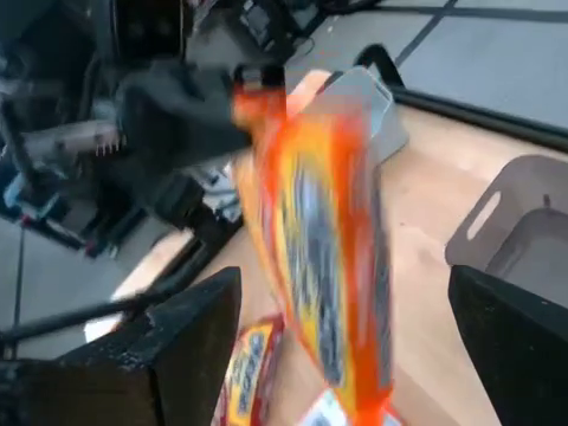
Q1. I'm trying to tell which is farther from the camera, the surface at column 556, row 50 or the surface at column 382, row 264.
A1. The surface at column 556, row 50.

Q2. Say whether the surface at column 466, row 202 sits closer to the lens than the surface at column 370, row 328 does.
A2. No.

Q3. Give me the depth of the surface at column 220, row 33.
A3. ~3.858 m.

